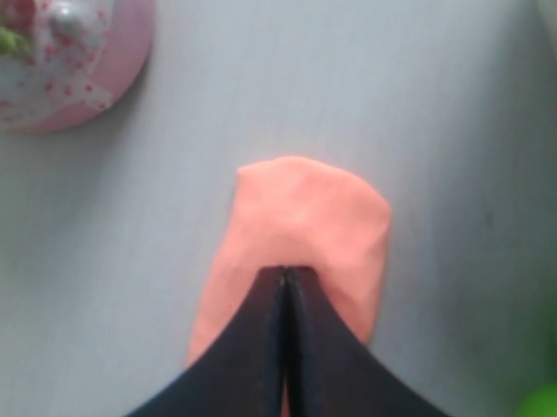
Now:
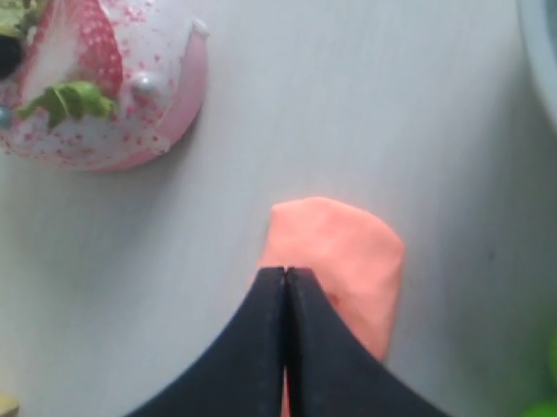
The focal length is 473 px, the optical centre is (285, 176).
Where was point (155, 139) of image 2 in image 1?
[89, 89]
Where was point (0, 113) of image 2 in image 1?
out of view
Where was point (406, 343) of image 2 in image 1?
[393, 320]
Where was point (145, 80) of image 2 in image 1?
[64, 11]
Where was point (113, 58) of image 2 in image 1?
out of view
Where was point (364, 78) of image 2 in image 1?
[342, 15]
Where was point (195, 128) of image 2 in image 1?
[144, 79]
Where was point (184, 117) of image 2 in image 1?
[127, 64]
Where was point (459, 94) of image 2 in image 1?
[453, 32]
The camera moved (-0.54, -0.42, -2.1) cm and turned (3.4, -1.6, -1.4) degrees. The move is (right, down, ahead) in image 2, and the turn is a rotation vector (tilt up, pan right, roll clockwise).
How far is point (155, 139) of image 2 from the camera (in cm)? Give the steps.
Match in image 1: (89, 89)
Lens distortion: small
Corrected for the turn = (89, 89) rotated by (-3.4, 1.6, 1.4) degrees = (108, 114)
Disparity in x = 108 - 155 = -47 px
Pixels from centre = 108 - 285 = -177 px
Depth = (focal length × move right - pixels from centre × move ahead) / disparity = (473 × (-0.54) - (-177) × (-2.1)) / (-47) = (-255.42 - 371.7) / (-47) = -627.12 / (-47) = 13.3 cm
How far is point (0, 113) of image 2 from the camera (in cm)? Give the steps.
Match in image 1: out of view, so can't triangulate
Depth ≈ 12.1 cm
